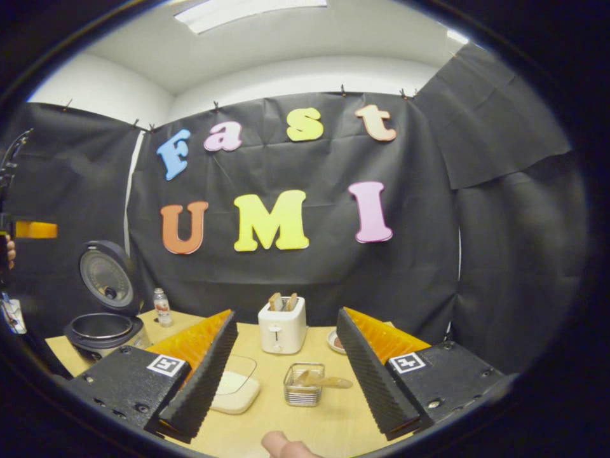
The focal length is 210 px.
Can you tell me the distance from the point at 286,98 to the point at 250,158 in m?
0.571

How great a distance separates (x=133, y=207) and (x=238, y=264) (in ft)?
2.684

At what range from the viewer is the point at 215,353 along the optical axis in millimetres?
84

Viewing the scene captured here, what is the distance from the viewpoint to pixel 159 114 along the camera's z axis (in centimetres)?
134.4

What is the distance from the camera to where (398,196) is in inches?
33.85

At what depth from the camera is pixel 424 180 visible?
0.863 metres

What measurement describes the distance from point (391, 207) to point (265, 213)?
0.579m

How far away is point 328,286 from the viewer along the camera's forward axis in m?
0.838

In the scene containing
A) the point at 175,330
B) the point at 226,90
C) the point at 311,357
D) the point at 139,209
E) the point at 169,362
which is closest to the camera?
the point at 169,362

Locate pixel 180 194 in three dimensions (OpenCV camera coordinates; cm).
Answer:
(-67.8, -22.4, 95.3)

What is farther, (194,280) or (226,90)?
(226,90)

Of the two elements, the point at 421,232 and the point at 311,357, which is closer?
the point at 311,357

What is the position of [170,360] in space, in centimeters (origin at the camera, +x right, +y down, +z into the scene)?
(-5.7, 6.6, 5.6)

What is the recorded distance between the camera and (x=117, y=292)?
1.124 ft

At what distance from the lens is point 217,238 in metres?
0.907

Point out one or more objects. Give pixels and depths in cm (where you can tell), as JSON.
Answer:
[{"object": "wire chopstick holder", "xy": [303, 385]}, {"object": "cooker", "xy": [100, 329]}, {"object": "wooden table", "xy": [255, 426]}, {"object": "white toaster", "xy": [281, 324], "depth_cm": 50.8}, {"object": "small bottle", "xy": [162, 307], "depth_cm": 59.7}]

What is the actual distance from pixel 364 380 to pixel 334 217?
0.826m

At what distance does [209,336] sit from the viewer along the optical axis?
98 millimetres
